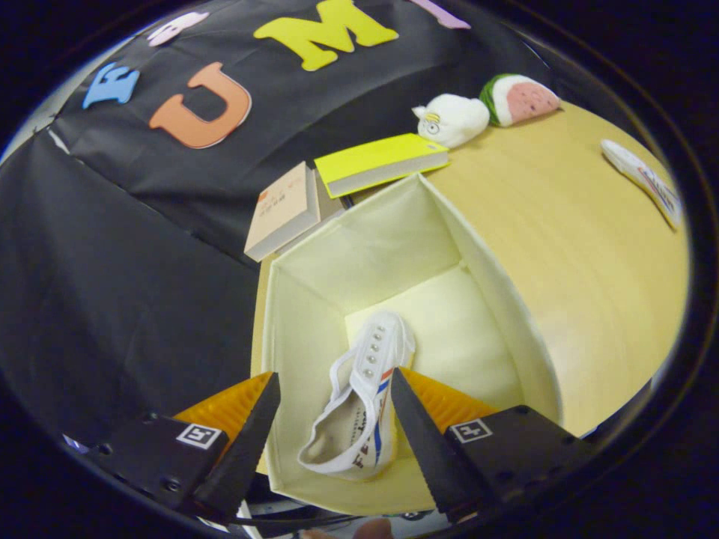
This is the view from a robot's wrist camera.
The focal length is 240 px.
Prompt: What's the depth to the spot at (211, 291)? A rough figure will do. Reply in plain English.
Response: Maybe 28 in.

Prompt: Would you say the spot at (472, 427) or the spot at (483, 379) is farther from the camera? Reply in plain English.
Response: Farther: the spot at (483, 379)

Prompt: What's the straight distance from the spot at (181, 361) over to the spot at (419, 248)? A rough figure will do. Reply in plain English.
Response: ~30 in

Prompt: I need the actual distance from the spot at (483, 379) to the spot at (472, 427), not the on-screen one. A rough figure will do. Reply in plain English.
Response: It comes to 8 in.

Prompt: quick q: the spot at (260, 183) farther from cam than the spot at (416, 234)? Return a boolean.
Response: True

Prompt: Quick one: depth of the spot at (419, 248)? A rough figure will do. Reply in plain English.
Response: Roughly 11 in.

Prompt: distance the spot at (260, 183) and the spot at (416, 234)
A rough figure will do. Reply in plain English.
Response: I'd say 25 in.

